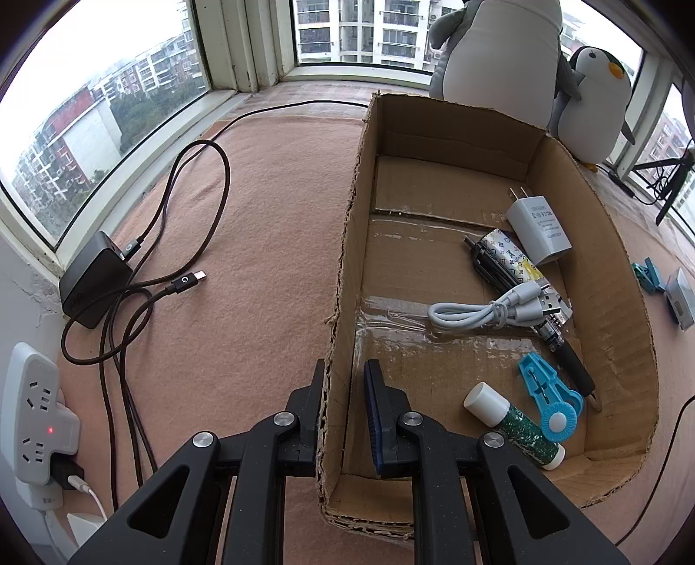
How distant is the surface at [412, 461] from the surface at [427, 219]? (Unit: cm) I get 16 centimeters.
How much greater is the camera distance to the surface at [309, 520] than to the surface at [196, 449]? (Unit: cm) The surface at [309, 520] is farther by 4 centimeters.
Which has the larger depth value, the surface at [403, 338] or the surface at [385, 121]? That's the surface at [385, 121].
